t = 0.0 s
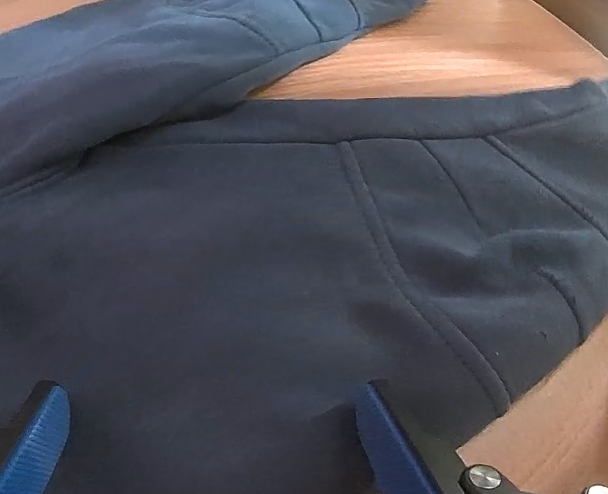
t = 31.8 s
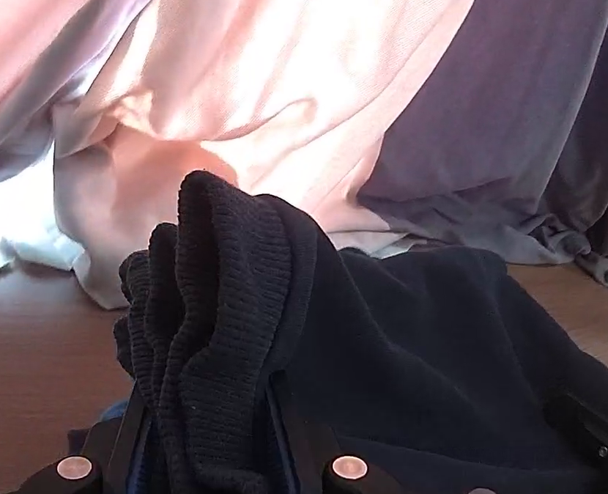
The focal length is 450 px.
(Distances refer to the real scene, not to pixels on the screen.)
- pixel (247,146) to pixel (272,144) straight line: 0.019 m
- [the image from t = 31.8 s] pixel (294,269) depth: 0.109 m
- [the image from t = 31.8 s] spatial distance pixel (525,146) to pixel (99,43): 0.415 m
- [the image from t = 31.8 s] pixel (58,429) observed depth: 0.245 m
